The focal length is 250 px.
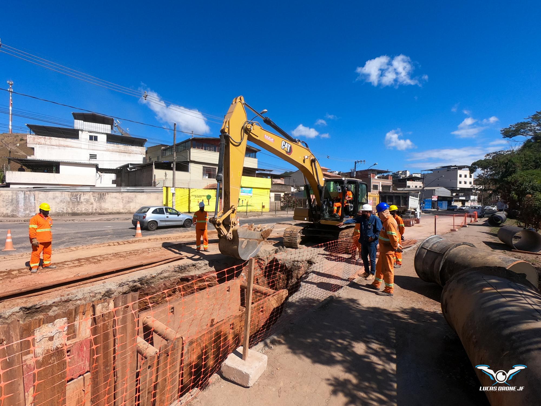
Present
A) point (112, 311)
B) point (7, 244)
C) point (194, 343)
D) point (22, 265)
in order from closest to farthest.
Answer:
point (112, 311) → point (194, 343) → point (22, 265) → point (7, 244)

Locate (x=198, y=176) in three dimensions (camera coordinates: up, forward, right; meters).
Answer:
(3.21, 30.30, -8.56)

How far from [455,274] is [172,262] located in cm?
648

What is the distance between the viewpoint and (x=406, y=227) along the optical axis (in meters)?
18.0

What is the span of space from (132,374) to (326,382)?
2.13m

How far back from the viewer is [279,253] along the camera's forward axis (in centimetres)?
836

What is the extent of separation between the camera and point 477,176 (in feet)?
129

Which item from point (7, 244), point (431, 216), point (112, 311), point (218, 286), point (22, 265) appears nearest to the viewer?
point (112, 311)

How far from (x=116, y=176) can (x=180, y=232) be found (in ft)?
95.1

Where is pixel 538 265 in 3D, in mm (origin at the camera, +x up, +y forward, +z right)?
(-1760, 7203, 7596)

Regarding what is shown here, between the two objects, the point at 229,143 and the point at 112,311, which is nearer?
the point at 112,311

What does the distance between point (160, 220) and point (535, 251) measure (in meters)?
16.8

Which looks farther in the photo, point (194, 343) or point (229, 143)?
point (229, 143)

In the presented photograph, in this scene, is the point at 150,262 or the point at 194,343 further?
the point at 150,262

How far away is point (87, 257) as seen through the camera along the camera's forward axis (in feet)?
24.5

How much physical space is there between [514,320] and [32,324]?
4.27 m

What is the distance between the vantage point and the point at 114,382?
272 centimetres

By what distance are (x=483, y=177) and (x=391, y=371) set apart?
43.3 metres

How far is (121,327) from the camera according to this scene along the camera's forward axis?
264 centimetres

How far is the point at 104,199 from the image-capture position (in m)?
22.7

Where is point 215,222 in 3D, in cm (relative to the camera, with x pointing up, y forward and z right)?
(-43, 561, -122)

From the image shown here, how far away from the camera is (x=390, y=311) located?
4.25 metres

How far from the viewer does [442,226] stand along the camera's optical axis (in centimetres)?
1778
